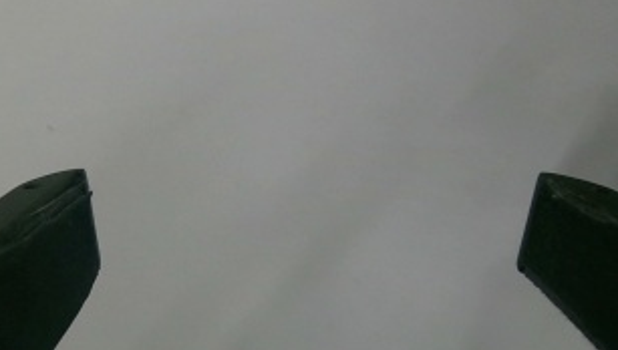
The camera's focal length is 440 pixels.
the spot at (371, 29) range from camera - 0.28 m.
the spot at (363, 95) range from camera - 0.25 m.
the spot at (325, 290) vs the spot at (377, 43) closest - The spot at (325, 290).
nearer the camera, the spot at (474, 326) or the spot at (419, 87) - The spot at (474, 326).
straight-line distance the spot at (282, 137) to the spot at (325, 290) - 0.08 m.
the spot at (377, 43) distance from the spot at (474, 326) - 0.17 m.
